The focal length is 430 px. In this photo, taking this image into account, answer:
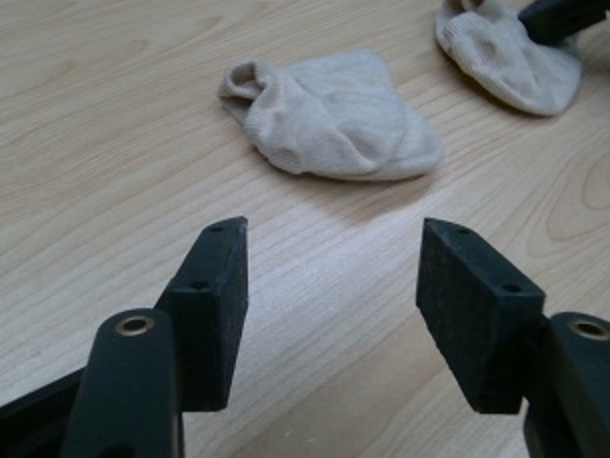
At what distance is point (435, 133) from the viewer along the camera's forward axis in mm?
204

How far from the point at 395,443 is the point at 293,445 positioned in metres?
0.03

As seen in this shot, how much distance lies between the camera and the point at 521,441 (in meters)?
0.14

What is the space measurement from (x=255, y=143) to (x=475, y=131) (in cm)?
11.3

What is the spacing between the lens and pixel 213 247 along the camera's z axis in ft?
0.29

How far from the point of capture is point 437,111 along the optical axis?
0.23 metres

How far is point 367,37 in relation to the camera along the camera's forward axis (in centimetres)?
26.6

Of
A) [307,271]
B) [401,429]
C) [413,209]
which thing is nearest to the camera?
[401,429]

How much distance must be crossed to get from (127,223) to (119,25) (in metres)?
0.15

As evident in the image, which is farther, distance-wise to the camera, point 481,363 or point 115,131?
point 115,131

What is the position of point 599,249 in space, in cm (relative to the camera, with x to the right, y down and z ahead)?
(12.2, 0.8, 18.3)

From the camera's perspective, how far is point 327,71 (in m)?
0.21

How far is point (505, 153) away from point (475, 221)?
4.9 cm

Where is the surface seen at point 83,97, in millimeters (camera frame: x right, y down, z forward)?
(-111, -66, 212)

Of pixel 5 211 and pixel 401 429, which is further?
pixel 5 211

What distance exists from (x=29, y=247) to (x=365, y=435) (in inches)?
5.43

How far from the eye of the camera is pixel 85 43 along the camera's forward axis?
23.9cm

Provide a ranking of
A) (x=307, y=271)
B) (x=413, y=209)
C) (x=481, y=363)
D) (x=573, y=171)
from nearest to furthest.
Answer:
(x=481, y=363) → (x=307, y=271) → (x=413, y=209) → (x=573, y=171)

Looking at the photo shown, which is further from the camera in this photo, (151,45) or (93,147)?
(151,45)

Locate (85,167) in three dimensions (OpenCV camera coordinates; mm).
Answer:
(-96, -27, 185)

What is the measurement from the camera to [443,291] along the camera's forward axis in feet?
0.30

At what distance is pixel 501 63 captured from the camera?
0.24 metres

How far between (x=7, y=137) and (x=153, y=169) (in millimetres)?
71
